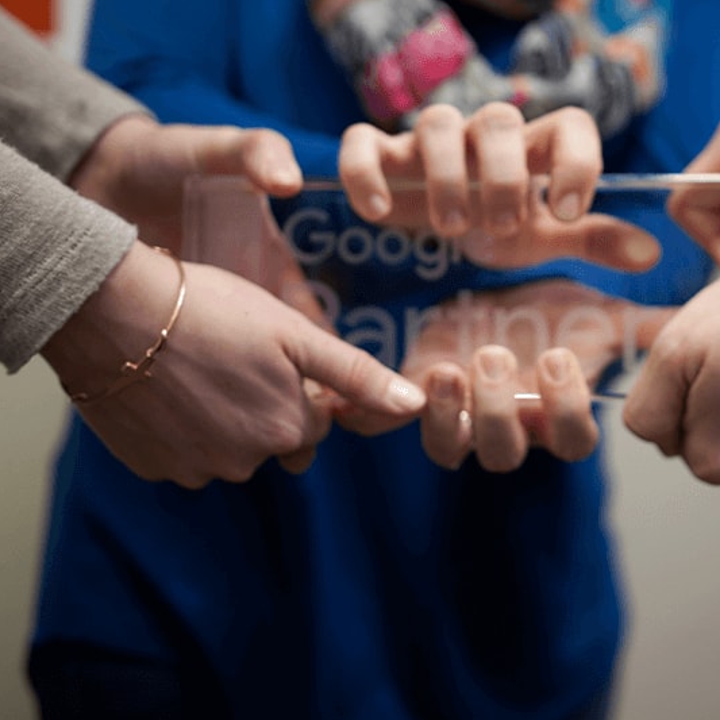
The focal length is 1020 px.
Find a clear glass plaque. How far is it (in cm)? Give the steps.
Location: (465, 270)
Opposite edges: (187, 255), (703, 280)
Size in the image = √((703 - 187)² + (280 - 255)²) = 517 px
True size ≈ 20.3 cm
Depth = focal length · true size / size in the image = 1020 · 20.3 / 517 = 40.1 cm
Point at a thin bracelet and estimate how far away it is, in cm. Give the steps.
Location: (151, 351)
Opposite edges: (97, 401), (184, 265)
Size in the image = √((184 - 97)² + (401 - 265)²) = 161 px
True size ≈ 5.9 cm
Depth = focal length · true size / size in the image = 1020 · 5.9 / 161 = 37.4 cm
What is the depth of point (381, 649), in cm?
49.2
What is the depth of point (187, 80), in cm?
50.3
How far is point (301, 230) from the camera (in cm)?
39.5
